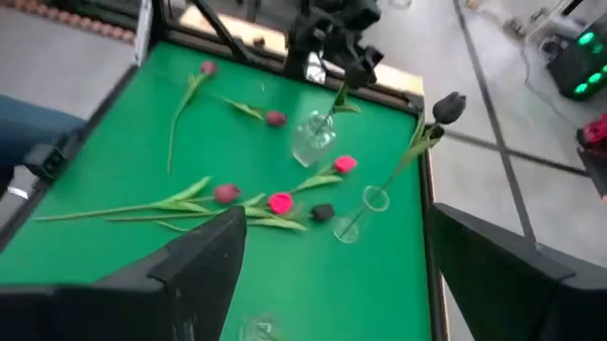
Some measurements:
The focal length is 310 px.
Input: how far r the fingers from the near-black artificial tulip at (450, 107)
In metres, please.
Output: 0.358 metres.
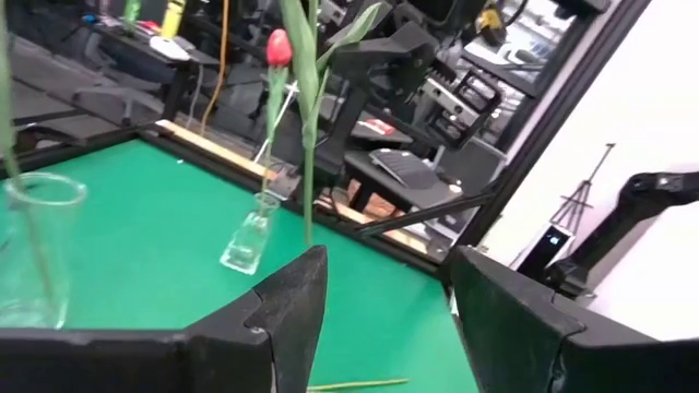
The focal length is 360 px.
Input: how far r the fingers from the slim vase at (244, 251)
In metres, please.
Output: 0.433 metres.
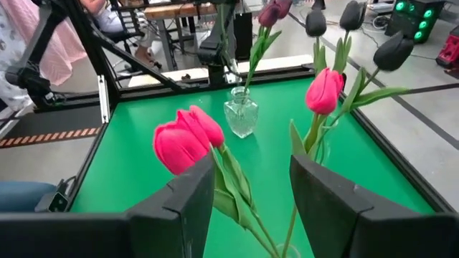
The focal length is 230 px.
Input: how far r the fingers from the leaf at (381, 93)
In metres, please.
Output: 0.305 metres.
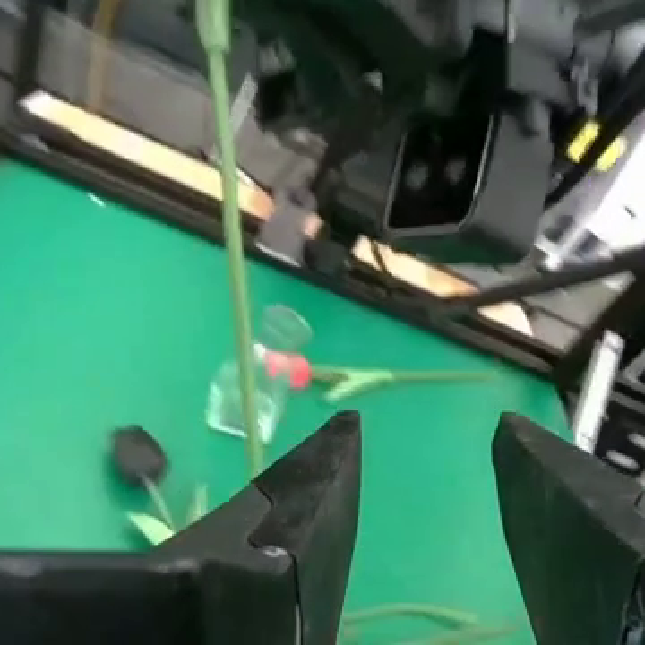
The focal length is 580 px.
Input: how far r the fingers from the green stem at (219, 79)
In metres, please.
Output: 0.105 metres.
